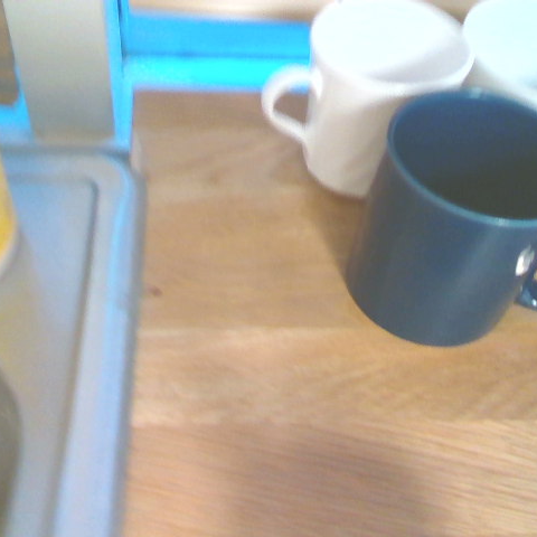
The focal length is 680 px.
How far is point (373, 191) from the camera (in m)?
0.30
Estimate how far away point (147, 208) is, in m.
0.37
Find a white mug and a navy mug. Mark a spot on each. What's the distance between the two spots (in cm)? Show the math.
White mug: at (382, 53), depth ≈ 36.5 cm
Navy mug: at (477, 190), depth ≈ 33.9 cm
Offset across the image ≈ 8.7 cm
Depth offset = 36.5 − 33.9 = 2.6 cm
Straight-line distance = √(offset across the image² + depth offset²) = √(8.7² + 2.6²) = 9.1 cm
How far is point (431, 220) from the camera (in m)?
0.27
